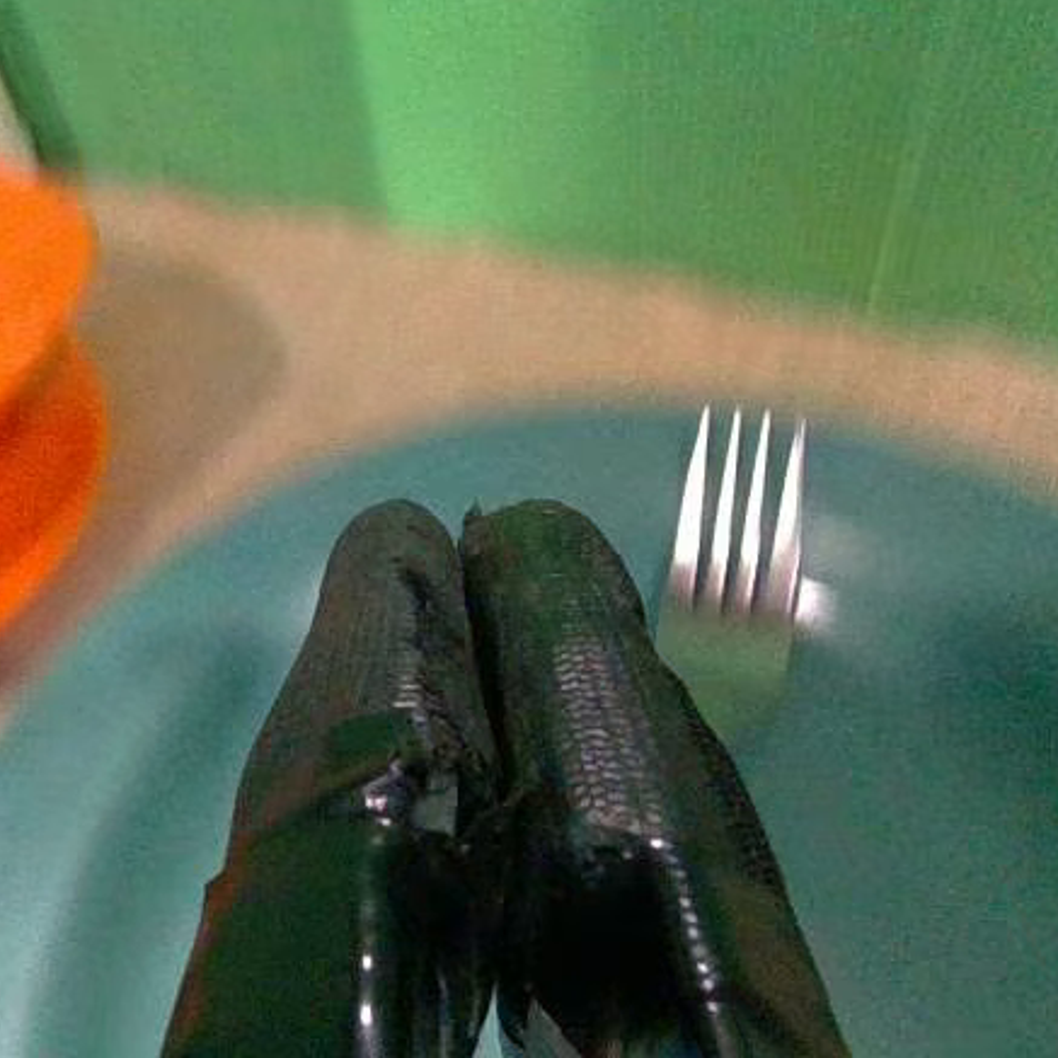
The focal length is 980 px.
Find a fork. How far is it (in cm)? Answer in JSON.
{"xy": [729, 616], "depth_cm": 16.8}
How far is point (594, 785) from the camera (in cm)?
6.1
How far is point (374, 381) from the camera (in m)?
0.279
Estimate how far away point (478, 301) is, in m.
0.300
